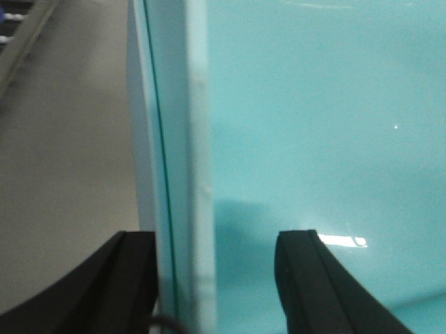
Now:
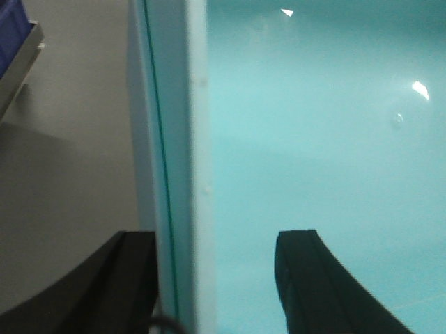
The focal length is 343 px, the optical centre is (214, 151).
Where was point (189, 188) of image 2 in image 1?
[191, 188]
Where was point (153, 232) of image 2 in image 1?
on the gripper
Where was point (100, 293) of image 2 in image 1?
on the gripper
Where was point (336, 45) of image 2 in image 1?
[336, 46]
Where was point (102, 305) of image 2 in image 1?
on the gripper
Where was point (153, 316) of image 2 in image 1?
on the gripper
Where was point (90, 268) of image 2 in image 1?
on the gripper
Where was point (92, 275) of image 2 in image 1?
on the gripper
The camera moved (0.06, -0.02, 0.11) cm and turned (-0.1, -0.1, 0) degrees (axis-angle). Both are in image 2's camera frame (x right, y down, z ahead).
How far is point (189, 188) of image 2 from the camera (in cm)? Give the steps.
In image 1: (191, 188)
Lens distortion: small
With the camera's turn undone = (191, 188) rotated by (0.1, 0.1, 0) degrees = (192, 187)
Parallax in x = 192 − 189 = 3 px, too small to triangulate
Depth by eye ≈ 8.3 cm
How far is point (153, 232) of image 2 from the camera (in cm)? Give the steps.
In image 1: it moves with the camera, so can't triangulate
Depth by eye ≈ 10.2 cm
